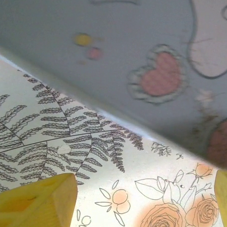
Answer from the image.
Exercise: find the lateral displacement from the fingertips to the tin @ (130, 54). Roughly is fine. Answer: left 6 mm
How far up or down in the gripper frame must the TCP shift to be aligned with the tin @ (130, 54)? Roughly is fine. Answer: up 60 mm
